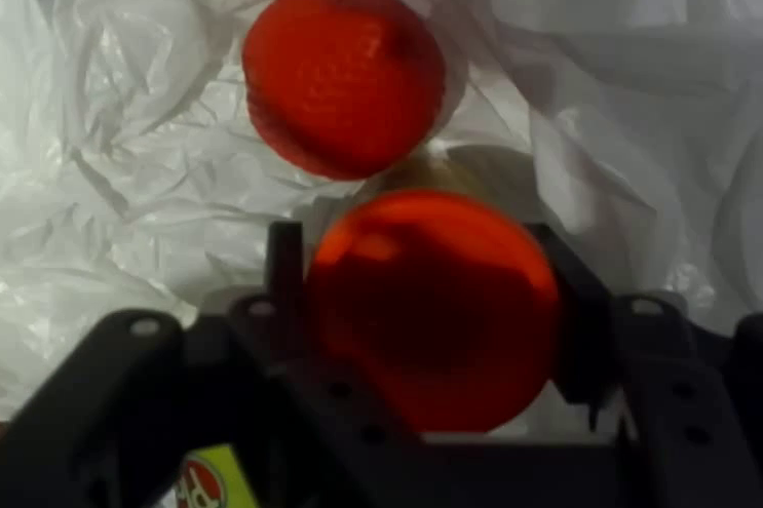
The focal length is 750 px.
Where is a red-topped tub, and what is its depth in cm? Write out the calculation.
Pixel: (434, 337)
Edges: (340, 220), (542, 389)
Span in pixels = √((542 − 340)² + (389 − 220)²) = 263 px
True span ≈ 5.1 cm
Distance from the camera = focal length × true span / span in pixels = 750 × 5.1 / 263 = 14.5 cm
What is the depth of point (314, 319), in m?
0.154
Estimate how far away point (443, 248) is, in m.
0.150
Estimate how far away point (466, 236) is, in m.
0.149
